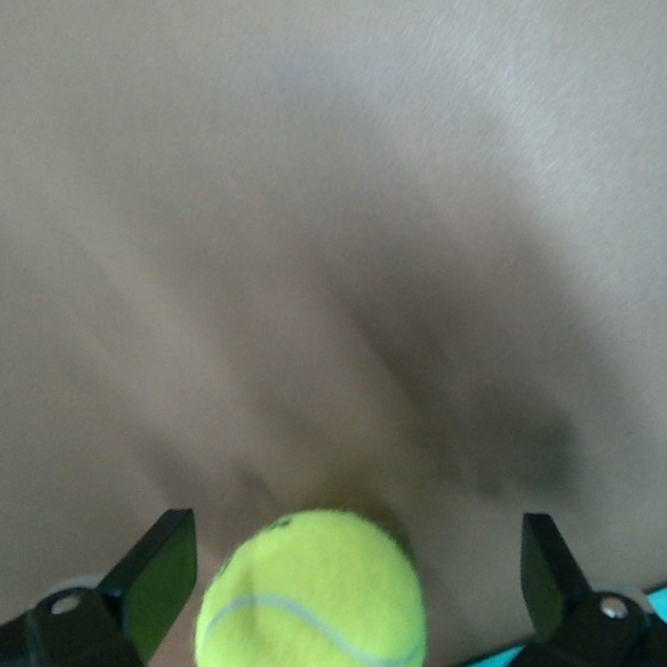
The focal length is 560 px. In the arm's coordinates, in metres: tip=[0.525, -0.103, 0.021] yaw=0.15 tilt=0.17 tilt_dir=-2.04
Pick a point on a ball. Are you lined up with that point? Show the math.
Ball: pixel (319, 591)
Where the gripper would land: (364, 527)
Gap right in the image ≈ -0.007 m
Gap up in the image ≈ -0.002 m
Image right, in the arm's axes = (cos(yaw), sin(yaw)) = (cos(0.15), sin(0.15)) = (0.989, 0.149)
Image up, in the arm's axes = (-sin(yaw), cos(yaw)) = (-0.149, 0.989)
Move = gap right × image right + gap up × image up = -0.007 × (0.989, 0.149) + (-0.002) × (-0.149, 0.989) = (-0.007, -0.003) m
Goal = tip + move = (0.525, -0.103) + (-0.007, -0.003) = (0.518, -0.106) m
Length of the move = √((-0.007)² + (-0.003)²) = 0.008 m
Lined up (within 0.02 m)? 0.008 < 0.02, so yes
